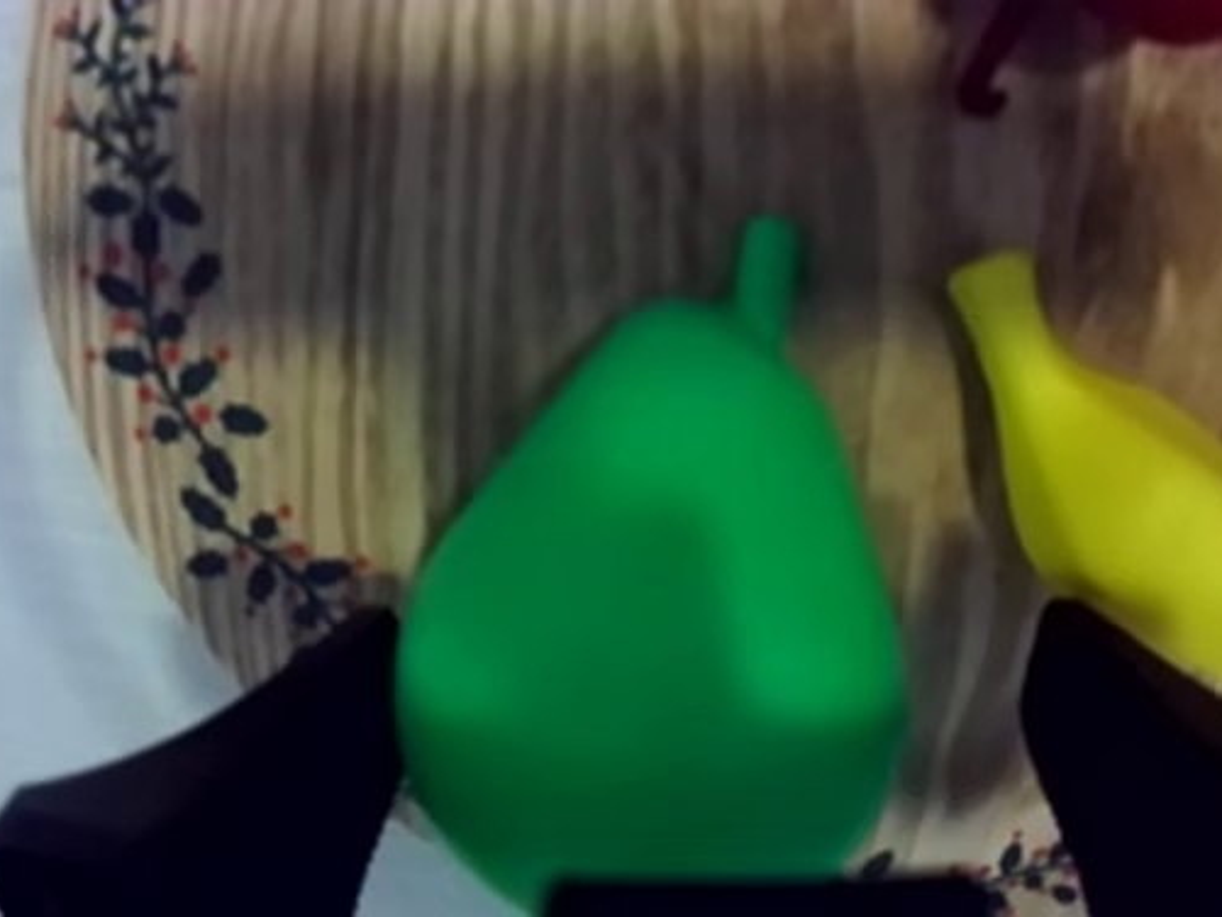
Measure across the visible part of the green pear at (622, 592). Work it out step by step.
Actual span ≈ 5.7 cm
Edge pixels: (398, 652), (864, 528)
Span in the image = √((864 − 398)² + (652 − 528)²) = 482 px
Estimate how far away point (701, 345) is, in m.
0.110
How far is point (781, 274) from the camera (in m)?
0.130
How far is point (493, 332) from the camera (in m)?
0.137
